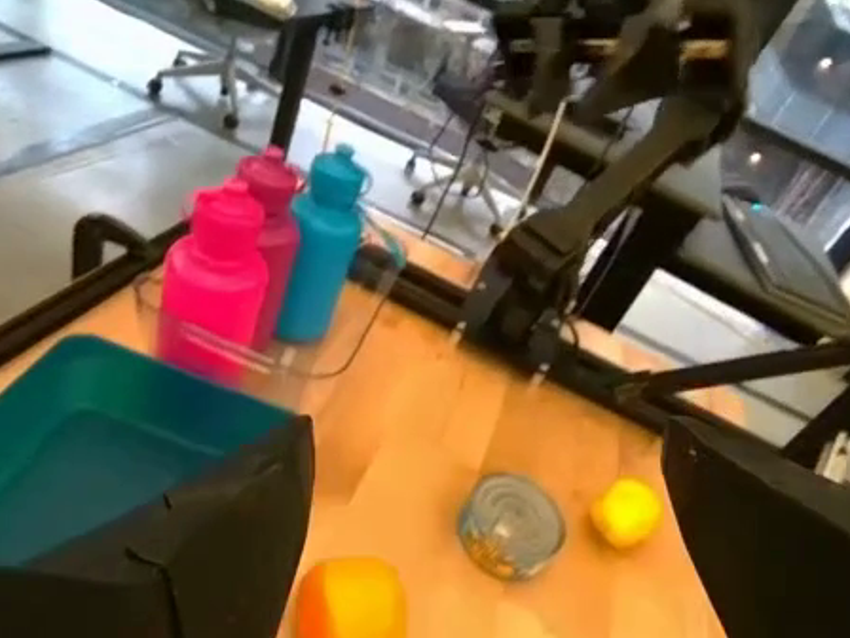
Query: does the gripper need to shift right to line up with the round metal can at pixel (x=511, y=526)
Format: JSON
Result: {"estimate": true}
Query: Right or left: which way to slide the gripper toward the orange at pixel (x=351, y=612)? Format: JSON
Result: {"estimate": "left"}
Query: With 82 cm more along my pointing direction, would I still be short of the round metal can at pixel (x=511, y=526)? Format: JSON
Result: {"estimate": false}
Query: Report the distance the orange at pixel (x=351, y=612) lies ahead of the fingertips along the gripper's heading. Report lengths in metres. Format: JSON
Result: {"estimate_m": 0.212}
